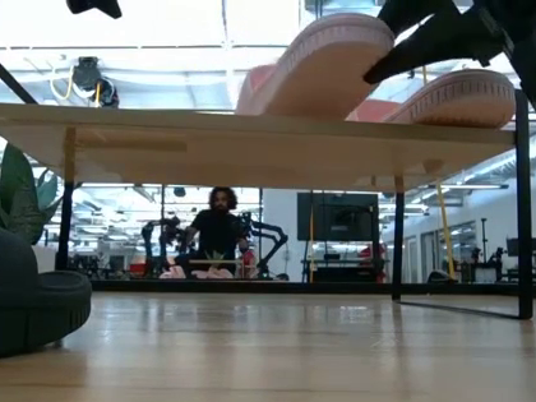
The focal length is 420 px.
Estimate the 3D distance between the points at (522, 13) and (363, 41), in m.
0.098
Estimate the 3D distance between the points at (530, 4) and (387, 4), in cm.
8.6
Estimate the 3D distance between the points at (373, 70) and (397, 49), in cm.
2.3
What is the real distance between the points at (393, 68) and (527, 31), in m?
0.089
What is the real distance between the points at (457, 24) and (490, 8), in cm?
2.1
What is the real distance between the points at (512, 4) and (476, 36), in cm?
2.6
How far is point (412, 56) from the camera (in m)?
0.283
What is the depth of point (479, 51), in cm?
26.1
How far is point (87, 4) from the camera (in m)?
0.540
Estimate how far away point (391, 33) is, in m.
0.300
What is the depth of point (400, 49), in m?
0.278
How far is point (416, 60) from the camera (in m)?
0.290
